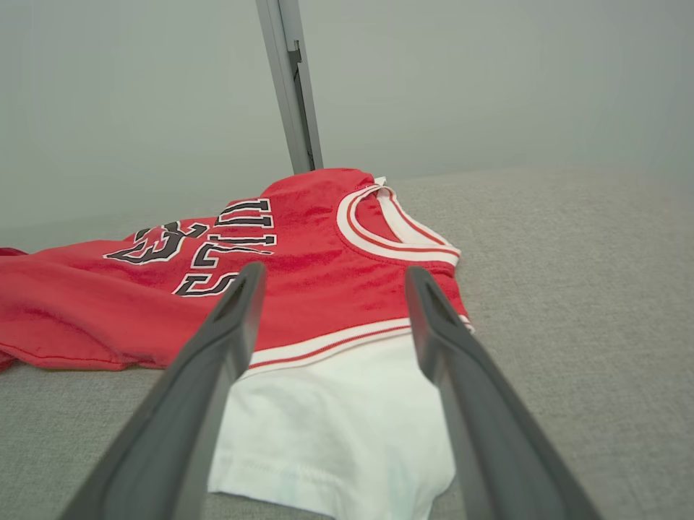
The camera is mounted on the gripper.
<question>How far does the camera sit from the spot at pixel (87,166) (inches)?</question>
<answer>28.6 inches from the camera.</answer>
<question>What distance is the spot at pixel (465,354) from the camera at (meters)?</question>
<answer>Roughly 0.077 meters.</answer>
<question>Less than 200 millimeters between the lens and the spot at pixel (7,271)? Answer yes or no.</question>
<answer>No.</answer>
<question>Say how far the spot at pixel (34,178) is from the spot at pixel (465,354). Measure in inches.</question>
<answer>Approximately 39.6 inches.</answer>
